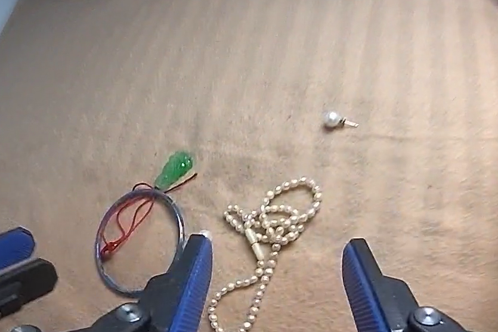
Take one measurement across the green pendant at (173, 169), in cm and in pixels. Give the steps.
True size ~ 3.1 cm
Opposite edges: (156, 188), (189, 154)
Size in pixels = sqrt((189 - 156)**2 + (188 - 154)**2) = 47 px
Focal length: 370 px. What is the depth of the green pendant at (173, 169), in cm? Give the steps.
Distance from the camera = focal length * true size / size in pixels = 370 * 3.1 / 47 = 24.4 cm
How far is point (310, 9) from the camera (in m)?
0.26
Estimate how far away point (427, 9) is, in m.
0.23
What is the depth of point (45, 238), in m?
0.24
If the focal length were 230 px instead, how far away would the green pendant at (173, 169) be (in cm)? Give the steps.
Distance from the camera = focal length * true size / size in pixels = 230 * 3.1 / 47 = 15.2 cm
